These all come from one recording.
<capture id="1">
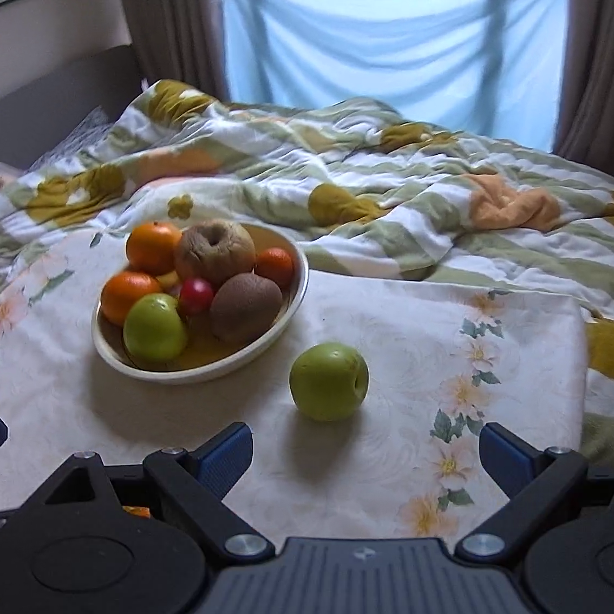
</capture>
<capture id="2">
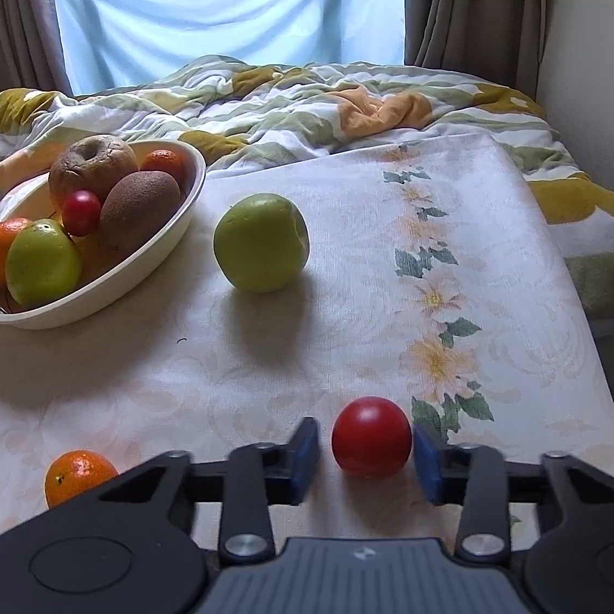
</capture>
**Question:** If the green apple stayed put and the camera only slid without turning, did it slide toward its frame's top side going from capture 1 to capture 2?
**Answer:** No.

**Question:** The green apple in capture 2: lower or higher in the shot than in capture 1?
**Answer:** Higher.

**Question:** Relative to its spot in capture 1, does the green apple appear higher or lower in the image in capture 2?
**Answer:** Higher.

